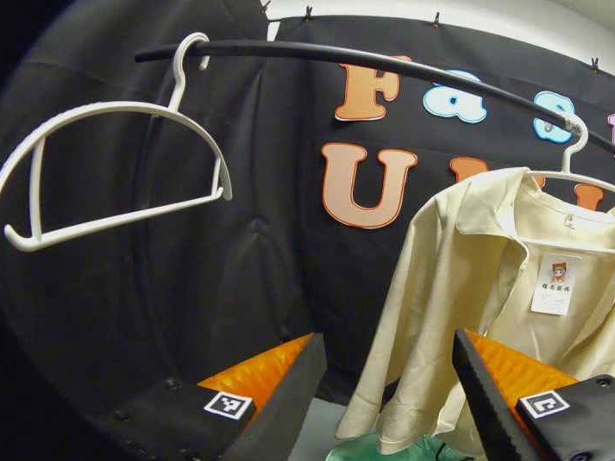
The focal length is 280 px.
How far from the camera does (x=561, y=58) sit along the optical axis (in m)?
0.584

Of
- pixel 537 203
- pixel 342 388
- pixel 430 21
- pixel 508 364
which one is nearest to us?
pixel 508 364

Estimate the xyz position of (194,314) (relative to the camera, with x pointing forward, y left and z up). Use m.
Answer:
(0.831, 0.396, -0.314)

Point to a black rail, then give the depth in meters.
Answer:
[390, 65], 0.217 meters

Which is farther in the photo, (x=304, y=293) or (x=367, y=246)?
(x=304, y=293)

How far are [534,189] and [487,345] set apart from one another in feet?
0.984

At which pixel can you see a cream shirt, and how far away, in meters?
(528,294), 0.261 meters

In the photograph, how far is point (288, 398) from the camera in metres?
0.092

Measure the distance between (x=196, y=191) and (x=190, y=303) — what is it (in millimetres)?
393

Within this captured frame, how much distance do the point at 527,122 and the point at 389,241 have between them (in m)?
0.771

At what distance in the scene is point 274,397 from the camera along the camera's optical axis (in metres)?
0.085

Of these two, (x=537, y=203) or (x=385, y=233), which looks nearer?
(x=537, y=203)

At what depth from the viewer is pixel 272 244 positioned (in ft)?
3.795

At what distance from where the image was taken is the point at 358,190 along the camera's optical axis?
98.5 cm

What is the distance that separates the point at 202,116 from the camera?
74.3 centimetres

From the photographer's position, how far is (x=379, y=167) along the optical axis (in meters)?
0.935

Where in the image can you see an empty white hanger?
(97, 173)

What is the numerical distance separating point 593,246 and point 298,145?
1071 mm

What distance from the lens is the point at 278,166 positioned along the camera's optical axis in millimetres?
1107

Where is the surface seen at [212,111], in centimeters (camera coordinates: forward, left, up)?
(78.7, 33.7, 41.5)
